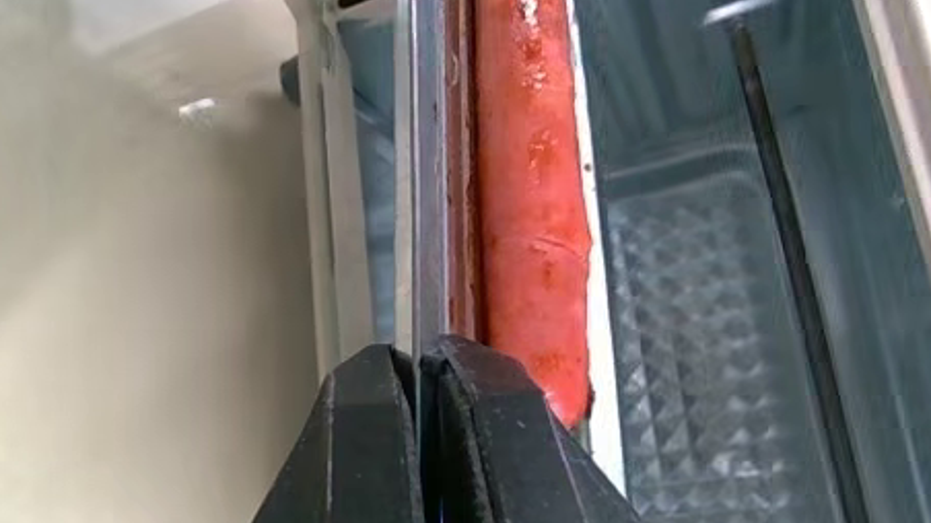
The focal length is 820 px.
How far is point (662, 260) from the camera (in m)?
0.37
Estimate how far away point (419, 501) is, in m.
0.07
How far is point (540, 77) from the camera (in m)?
0.12
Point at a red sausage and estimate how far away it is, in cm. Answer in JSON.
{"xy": [534, 239], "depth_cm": 11.7}
